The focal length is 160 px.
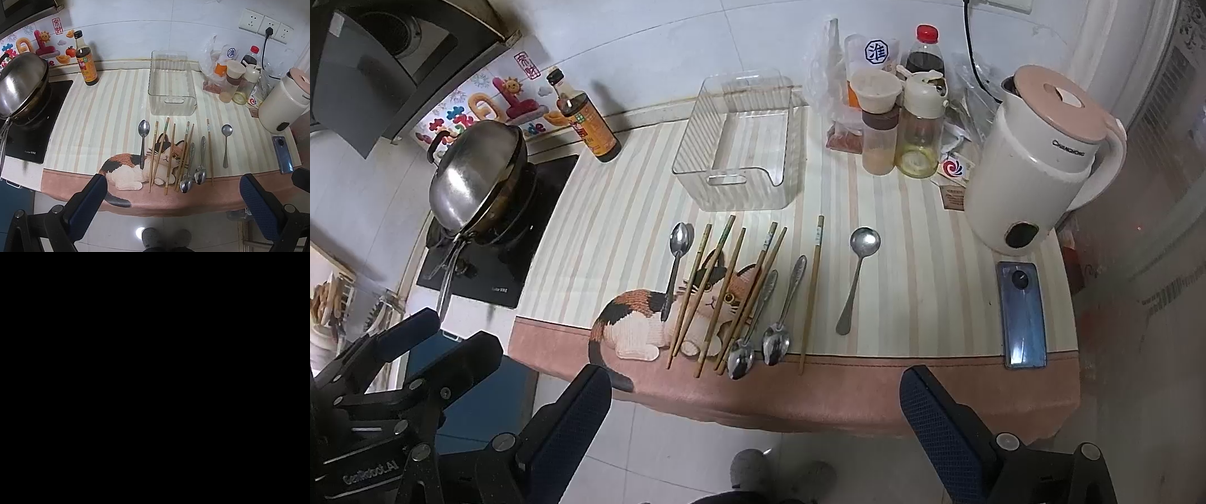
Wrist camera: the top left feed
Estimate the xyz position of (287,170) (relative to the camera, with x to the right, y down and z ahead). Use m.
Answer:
(0.476, 0.165, 0.416)

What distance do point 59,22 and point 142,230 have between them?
1.31 m

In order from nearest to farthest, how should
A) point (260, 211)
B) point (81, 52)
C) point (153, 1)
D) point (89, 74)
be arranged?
point (260, 211) → point (153, 1) → point (81, 52) → point (89, 74)

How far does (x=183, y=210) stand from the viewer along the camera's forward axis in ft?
1.33

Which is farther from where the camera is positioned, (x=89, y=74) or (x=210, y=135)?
(x=89, y=74)

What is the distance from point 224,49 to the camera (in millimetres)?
499

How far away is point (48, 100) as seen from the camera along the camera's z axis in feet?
1.71

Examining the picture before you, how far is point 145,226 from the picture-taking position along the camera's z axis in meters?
1.00

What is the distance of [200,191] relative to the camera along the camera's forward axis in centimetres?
41.3

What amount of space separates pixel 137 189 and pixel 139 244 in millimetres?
848

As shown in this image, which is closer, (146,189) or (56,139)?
(146,189)

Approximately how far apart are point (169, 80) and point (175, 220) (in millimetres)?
957

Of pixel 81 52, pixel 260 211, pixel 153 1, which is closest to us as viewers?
pixel 260 211

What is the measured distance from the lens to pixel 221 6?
0.41m

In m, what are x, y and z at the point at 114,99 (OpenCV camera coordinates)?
(-0.152, -0.097, 0.585)

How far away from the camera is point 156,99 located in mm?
472

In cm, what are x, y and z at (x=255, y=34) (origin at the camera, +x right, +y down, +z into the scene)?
(39.1, -37.4, 47.2)

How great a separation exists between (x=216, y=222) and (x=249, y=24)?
1.26 metres

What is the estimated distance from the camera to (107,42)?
1.865 ft

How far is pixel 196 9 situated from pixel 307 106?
0.51 meters

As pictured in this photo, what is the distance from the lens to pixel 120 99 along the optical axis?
1.924ft

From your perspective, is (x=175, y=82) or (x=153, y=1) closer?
(x=153, y=1)

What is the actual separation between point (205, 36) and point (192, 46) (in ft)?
0.23
